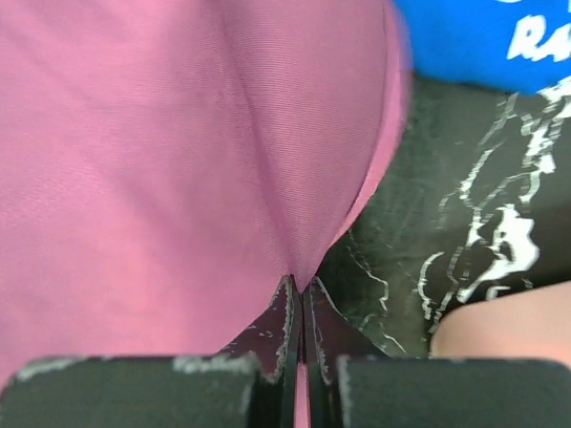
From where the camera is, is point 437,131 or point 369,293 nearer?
point 437,131

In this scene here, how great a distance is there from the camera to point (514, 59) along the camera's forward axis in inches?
6.78

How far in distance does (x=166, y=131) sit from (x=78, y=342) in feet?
0.384

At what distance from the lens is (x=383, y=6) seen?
6.43 inches

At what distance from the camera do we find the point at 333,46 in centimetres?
16.2

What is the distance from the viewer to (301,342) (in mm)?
89

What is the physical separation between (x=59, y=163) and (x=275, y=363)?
16.2 centimetres

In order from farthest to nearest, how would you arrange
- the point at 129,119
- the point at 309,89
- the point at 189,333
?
the point at 189,333, the point at 129,119, the point at 309,89

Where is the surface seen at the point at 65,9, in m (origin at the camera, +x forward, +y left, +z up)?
(0.173, 0.089, 0.083)

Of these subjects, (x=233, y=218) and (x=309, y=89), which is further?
(x=233, y=218)

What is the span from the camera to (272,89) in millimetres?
161

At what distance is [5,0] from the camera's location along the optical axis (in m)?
0.174

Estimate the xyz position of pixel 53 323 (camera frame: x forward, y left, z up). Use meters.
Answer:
(0.207, 0.116, -0.055)

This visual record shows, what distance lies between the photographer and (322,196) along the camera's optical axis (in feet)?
0.549

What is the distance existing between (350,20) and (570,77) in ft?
0.351

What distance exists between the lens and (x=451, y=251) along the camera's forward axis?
0.711ft

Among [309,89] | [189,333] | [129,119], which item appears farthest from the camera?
[189,333]

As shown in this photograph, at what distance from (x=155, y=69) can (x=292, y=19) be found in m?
0.062

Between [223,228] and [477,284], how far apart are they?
14.2cm

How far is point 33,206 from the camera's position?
19.4 cm

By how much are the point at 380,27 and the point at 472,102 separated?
0.214ft

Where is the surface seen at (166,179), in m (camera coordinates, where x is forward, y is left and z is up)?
(0.190, 0.054, 0.015)

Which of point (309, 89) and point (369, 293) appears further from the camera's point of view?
point (369, 293)
